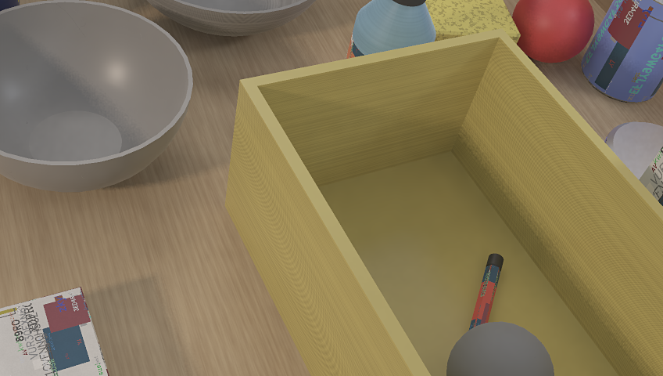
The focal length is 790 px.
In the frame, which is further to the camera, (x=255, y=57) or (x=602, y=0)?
(x=602, y=0)

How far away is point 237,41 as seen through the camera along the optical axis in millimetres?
682

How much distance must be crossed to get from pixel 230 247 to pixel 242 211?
29 millimetres

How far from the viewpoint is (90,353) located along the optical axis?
0.439 meters

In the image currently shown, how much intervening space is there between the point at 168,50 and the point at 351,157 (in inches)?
6.05

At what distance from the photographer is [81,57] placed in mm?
594

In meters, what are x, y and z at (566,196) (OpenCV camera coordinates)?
(0.157, 0.005, 0.527)

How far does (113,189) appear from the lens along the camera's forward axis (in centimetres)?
55.4

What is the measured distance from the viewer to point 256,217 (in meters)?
0.506

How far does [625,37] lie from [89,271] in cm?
48.0

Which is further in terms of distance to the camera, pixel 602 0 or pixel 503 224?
pixel 602 0

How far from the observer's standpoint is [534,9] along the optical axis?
2.290 ft

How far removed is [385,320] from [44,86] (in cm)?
34.6

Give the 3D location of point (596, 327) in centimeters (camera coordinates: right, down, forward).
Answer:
(17.9, 9.4, 53.2)

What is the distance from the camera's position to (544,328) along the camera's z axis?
1.766ft

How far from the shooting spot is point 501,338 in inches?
17.67

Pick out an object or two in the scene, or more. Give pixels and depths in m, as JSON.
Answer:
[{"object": "bowl", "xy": [86, 94], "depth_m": 0.597}]

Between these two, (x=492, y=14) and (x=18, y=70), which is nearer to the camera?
(x=18, y=70)
